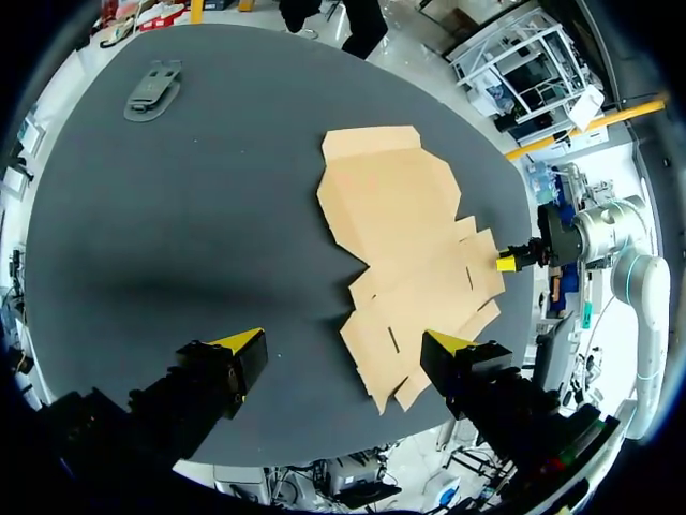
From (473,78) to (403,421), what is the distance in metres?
3.233

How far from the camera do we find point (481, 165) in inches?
17.33

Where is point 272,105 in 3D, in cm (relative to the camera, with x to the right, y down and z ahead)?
(-9.5, -19.2, 24.4)

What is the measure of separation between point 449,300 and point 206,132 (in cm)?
42.0

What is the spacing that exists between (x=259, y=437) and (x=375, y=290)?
0.796ft

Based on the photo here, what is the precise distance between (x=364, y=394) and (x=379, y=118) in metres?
0.407

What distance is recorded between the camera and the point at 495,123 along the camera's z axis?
2.298 metres

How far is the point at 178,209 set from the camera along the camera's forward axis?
189 millimetres

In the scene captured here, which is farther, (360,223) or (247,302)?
(360,223)

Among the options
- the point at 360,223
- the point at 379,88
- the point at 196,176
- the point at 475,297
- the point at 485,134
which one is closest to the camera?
the point at 196,176

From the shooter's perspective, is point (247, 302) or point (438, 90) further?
point (438, 90)

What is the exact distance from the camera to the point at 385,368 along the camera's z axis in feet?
0.888

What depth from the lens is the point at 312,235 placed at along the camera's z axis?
25.0 cm

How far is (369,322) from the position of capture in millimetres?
268

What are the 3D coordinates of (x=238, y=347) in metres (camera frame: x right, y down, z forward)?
(-0.045, 0.041, 0.083)

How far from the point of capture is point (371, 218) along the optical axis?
28.1 cm

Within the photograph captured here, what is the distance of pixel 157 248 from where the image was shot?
6.90 inches

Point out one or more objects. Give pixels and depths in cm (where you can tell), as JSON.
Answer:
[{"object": "grey phone stand", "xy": [153, 89]}, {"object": "flat box", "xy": [401, 214], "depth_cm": 30.4}]
